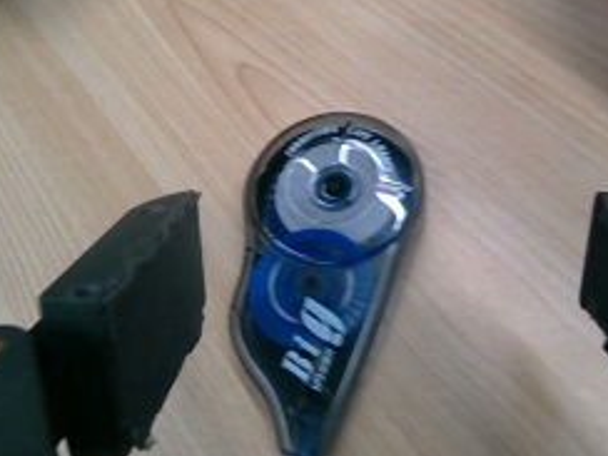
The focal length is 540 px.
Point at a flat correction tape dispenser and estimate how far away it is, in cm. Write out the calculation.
Location: (327, 272)
Edges: (239, 277), (378, 323)
Size in pixels = sqrt((378 - 239)**2 + (323 - 277)**2) = 146 px
True size ~ 3.7 cm
Distance from the camera = focal length * true size / size in pixels = 540 * 3.7 / 146 = 13.7 cm
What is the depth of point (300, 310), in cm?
13.0
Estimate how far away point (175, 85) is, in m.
0.189
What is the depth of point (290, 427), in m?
0.120
